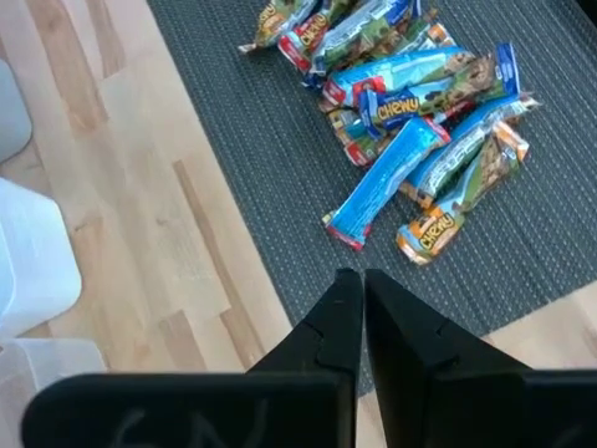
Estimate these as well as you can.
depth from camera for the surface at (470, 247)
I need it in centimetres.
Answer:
32.9 cm
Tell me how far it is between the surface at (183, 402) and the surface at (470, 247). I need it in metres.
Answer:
0.331 m
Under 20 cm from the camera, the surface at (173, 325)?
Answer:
Nope
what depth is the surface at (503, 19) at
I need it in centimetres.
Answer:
35.4 cm
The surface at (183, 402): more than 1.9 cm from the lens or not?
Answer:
Yep
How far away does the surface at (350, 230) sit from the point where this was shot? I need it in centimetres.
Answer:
34.0 cm
